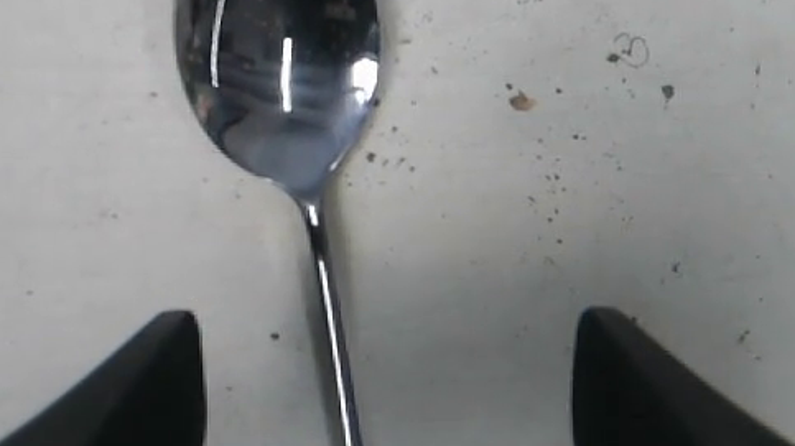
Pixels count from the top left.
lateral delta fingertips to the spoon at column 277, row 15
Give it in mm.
Roughly 19 millimeters to the left for the spoon at column 277, row 15.
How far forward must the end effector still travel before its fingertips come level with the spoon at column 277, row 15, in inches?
1.5 inches from the fingertips.
